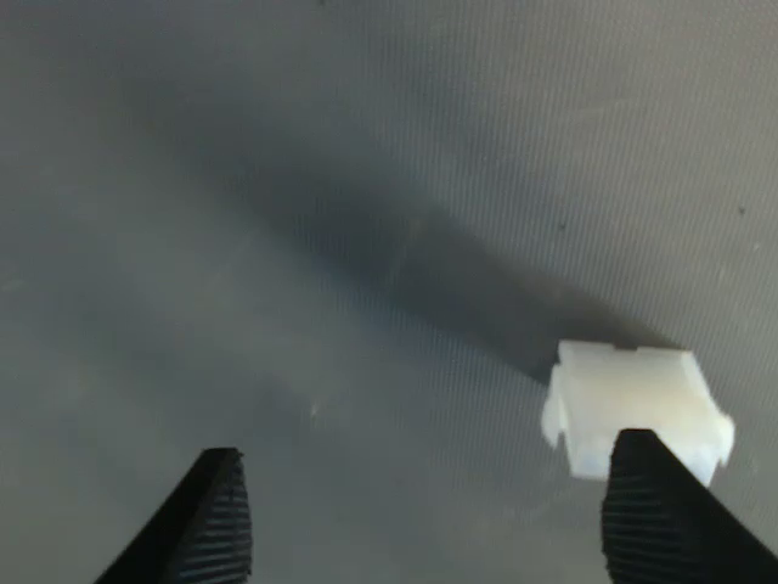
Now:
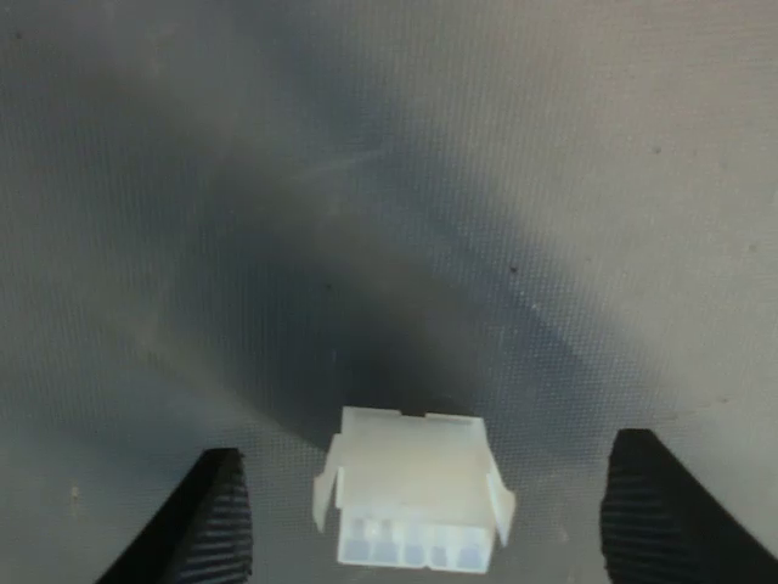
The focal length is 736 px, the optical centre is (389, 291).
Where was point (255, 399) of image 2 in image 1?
[478, 330]
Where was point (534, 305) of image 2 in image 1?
[756, 246]
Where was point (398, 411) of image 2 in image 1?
[611, 345]
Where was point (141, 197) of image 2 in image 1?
[401, 144]
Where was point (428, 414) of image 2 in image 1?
[640, 348]
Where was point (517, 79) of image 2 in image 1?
[768, 29]
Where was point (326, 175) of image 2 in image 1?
[572, 122]
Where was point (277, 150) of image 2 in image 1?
[530, 98]
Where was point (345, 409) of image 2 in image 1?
[562, 343]
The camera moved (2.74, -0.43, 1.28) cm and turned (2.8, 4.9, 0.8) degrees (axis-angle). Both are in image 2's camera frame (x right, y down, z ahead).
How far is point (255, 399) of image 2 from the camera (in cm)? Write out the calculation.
In image 1: (478, 330)
Lens distortion: small
Corrected for the turn = (478, 330) rotated by (-2.8, -4.9, -0.8) degrees = (416, 365)
Disparity in x = 416 - 255 = 161 px
Pixels from centre = 416 - 389 = 27 px
Depth = (focal length * move right - pixels from centre * move ahead) / disparity = (736 * 2.74 - 27 * 1.28) / 161 = (2016.64 - 34.56) / 161 = 1982.08 / 161 = 12.3 cm
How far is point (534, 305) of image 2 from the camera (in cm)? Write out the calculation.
In image 1: (756, 246)
Lens distortion: small
Corrected for the turn = (756, 246) rotated by (-2.8, -4.9, -0.8) degrees = (679, 279)
Disparity in x = 679 - 534 = 145 px
Pixels from centre = 679 - 389 = 290 px
Depth = (focal length * move right - pixels from centre * move ahead) / disparity = (736 * 2.74 - 290 * 1.28) / 145 = (2016.64 - 371.2) / 145 = 1645.44 / 145 = 11.3 cm
